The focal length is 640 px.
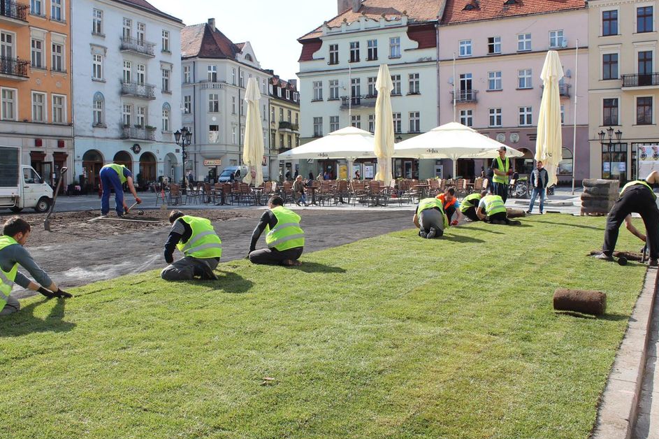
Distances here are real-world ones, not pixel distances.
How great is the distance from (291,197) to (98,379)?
871 inches

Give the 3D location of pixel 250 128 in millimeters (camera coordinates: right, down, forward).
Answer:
(-3300, -3812, 26833)

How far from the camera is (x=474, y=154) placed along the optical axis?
25.9 metres

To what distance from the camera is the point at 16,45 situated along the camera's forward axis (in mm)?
37076

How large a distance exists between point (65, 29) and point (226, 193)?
21488 mm

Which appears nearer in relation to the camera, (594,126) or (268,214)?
(268,214)

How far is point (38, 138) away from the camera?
38237mm

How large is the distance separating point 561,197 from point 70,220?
21.5 metres

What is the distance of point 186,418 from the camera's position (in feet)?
12.5

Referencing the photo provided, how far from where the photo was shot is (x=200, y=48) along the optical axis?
201ft

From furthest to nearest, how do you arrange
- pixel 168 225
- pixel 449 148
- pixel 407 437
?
pixel 449 148, pixel 168 225, pixel 407 437

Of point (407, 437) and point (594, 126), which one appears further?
point (594, 126)

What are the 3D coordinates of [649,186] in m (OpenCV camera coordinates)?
(5.01, -0.52, 10.17)

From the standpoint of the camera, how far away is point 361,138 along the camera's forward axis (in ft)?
89.3

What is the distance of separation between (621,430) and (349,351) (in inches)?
80.4

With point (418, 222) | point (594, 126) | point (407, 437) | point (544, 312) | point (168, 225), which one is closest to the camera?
point (407, 437)

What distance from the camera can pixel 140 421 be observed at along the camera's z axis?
3.76m

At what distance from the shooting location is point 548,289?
7.79m

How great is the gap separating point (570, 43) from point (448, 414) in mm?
47079

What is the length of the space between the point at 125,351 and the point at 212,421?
160 cm

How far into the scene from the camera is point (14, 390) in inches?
166

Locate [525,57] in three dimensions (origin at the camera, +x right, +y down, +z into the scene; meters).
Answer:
(14.48, -11.94, 47.59)
